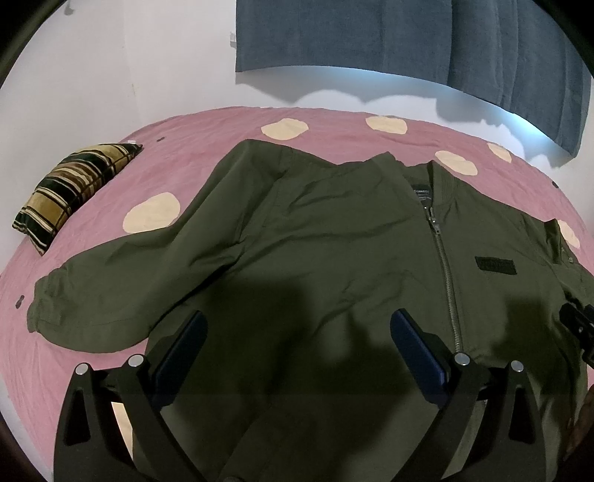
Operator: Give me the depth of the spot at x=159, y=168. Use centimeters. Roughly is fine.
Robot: about 38 centimeters
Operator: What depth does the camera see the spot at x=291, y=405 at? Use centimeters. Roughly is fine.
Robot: about 13 centimeters
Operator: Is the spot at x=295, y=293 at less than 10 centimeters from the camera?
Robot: no
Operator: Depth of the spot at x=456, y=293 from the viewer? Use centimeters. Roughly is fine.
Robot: about 18 centimeters
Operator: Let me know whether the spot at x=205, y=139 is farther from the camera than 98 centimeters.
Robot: no
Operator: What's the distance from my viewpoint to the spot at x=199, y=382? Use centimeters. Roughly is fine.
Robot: about 14 centimeters
